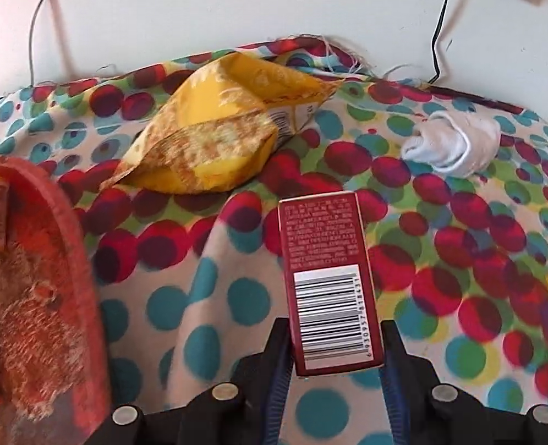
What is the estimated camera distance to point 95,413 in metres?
0.100

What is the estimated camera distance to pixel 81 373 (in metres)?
0.142

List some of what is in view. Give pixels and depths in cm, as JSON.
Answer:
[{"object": "red box", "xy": [330, 284], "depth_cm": 10.5}, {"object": "dotted cloth", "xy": [450, 254], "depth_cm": 17.4}]

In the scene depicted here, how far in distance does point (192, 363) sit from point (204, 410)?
6.2cm

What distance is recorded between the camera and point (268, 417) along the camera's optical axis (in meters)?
0.071

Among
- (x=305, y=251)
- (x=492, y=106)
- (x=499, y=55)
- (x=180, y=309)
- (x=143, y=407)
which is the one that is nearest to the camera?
(x=305, y=251)

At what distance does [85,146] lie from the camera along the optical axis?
23.5cm

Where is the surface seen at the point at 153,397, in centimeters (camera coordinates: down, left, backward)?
(8.1, 6.1, -13.8)

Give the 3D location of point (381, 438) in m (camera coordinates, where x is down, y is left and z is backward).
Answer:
(0.097, -0.044, -0.124)

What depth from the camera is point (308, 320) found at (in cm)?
10.1

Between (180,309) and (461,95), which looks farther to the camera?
(461,95)

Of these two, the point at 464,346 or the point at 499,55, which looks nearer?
the point at 464,346

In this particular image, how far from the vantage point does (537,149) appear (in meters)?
0.226

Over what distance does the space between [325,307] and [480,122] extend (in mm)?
173

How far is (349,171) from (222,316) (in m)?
0.120

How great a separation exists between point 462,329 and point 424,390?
101 millimetres

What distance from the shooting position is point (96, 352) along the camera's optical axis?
11.4 cm

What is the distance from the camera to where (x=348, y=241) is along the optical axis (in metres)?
0.110
